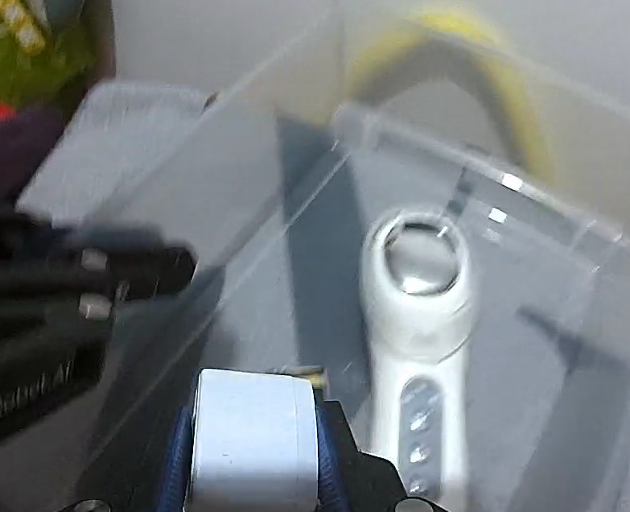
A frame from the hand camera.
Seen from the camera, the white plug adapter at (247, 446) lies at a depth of 0.10 metres.
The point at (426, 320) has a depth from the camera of 0.15 metres.
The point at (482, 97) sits 0.20 metres from the camera.
